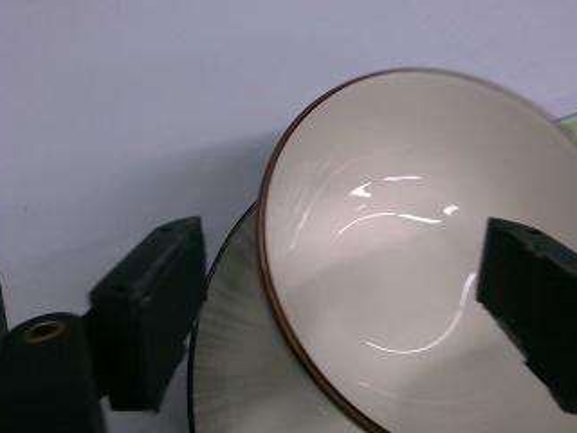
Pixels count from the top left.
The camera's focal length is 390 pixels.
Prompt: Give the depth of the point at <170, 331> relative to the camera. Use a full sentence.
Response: Judging by eye, the point at <170, 331> is 7.5 centimetres from the camera.

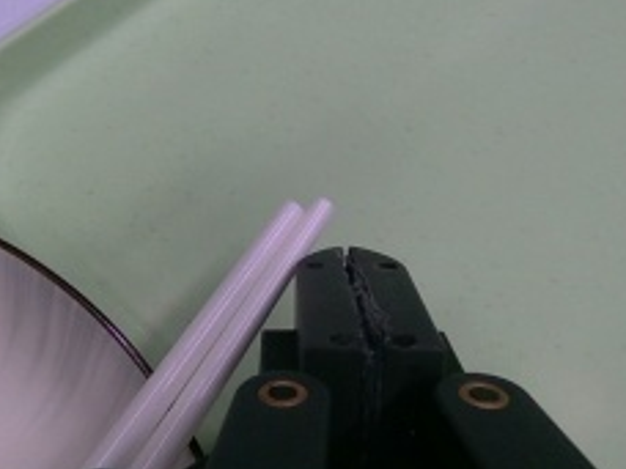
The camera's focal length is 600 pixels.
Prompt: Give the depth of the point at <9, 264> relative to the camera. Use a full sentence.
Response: Judging by eye, the point at <9, 264> is 10.0 centimetres from the camera.

